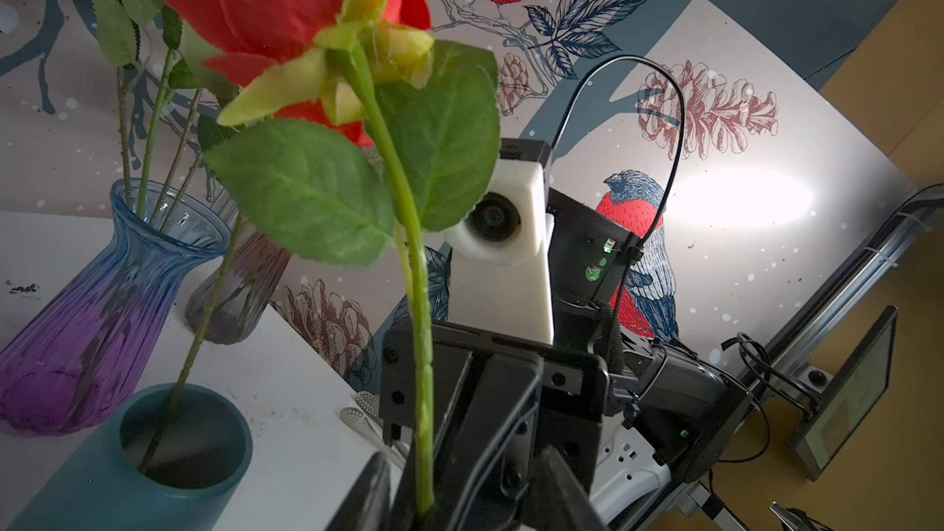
Q: What's the planar correction from the current tool axis to the vase at column 84, row 519? [mm]
A: 166 millimeters to the left; 83 millimeters down
Q: From the fingertips, how far forward (along the gripper axis) is the vase at column 84, row 519? [mm]
A: 37 millimeters
